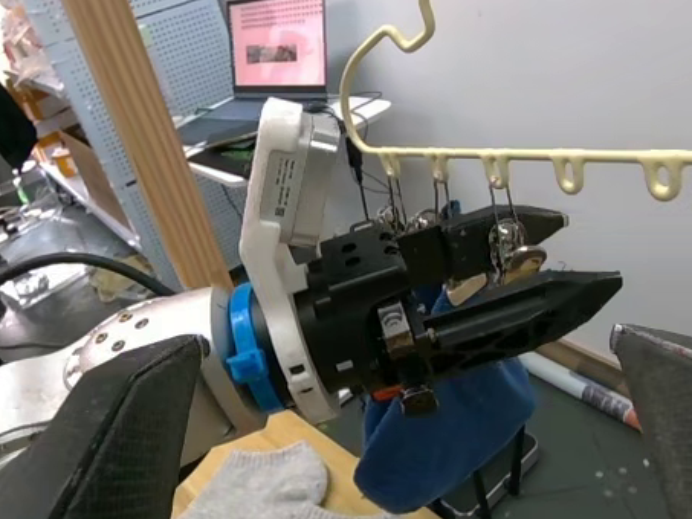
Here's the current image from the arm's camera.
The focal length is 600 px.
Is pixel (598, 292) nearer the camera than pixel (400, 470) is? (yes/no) yes
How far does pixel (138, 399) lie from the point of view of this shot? 7.7 cm
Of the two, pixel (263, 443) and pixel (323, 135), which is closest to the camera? pixel (323, 135)
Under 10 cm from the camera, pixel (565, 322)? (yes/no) no
